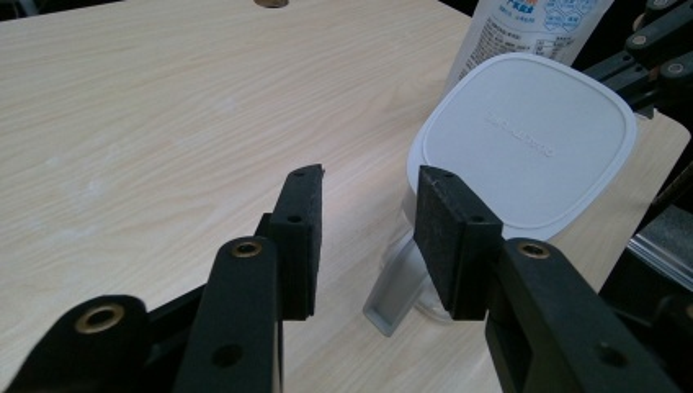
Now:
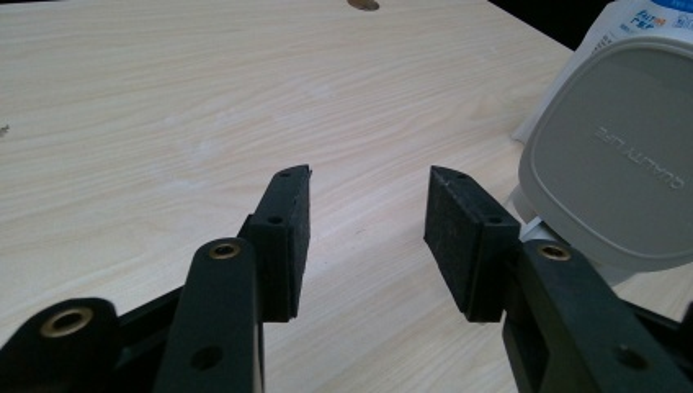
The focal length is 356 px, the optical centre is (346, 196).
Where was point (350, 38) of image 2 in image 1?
[256, 41]
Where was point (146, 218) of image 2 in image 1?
[24, 280]
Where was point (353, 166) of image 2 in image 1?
[261, 182]
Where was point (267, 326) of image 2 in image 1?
hidden
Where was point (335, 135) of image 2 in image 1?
[241, 150]
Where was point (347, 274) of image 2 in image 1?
hidden
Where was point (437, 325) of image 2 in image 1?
[353, 339]
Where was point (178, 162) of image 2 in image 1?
[63, 209]
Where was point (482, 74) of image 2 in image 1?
[397, 62]
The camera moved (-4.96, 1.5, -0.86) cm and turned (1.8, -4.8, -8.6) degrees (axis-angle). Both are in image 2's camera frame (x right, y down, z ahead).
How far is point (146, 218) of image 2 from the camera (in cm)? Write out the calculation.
Same point in image 1: (24, 280)
Lens distortion: small
Corrected for the turn = (24, 280) rotated by (-1.8, 4.8, 8.6) degrees = (64, 242)
Disparity in x = 64 - 146 = -82 px
Pixels from centre = 64 - 346 = -282 px
Depth = (focal length * move right - pixels from centre * move ahead) / disparity = (356 * (-4.96) - (-282) * (-0.86)) / (-82) = (-1765.76 - 242.52) / (-82) = -2008.28 / (-82) = 24.5 cm
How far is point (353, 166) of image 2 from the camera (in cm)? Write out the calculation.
Same point in image 1: (261, 182)
Lens distortion: small
Corrected for the turn = (261, 182) rotated by (-1.8, 4.8, 8.6) degrees = (294, 183)
Disparity in x = 294 - 353 = -59 px
Pixels from centre = 294 - 346 = -52 px
Depth = (focal length * move right - pixels from centre * move ahead) / disparity = (356 * (-4.96) - (-52) * (-0.86)) / (-59) = (-1765.76 - 44.72) / (-59) = -1810.48 / (-59) = 30.7 cm
